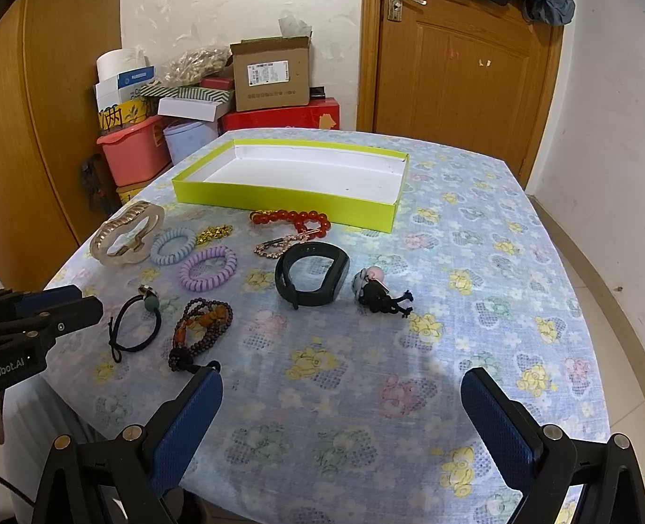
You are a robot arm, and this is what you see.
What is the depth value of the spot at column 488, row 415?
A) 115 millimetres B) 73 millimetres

B

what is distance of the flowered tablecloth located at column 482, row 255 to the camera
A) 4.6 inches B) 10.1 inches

B

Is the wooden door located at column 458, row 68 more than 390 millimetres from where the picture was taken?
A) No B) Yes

B

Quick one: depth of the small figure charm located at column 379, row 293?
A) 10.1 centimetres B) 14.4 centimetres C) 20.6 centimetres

C

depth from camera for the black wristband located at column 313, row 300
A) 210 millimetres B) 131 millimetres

A

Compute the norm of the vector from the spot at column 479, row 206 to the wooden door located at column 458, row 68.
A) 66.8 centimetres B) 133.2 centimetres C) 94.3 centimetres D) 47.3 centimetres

C

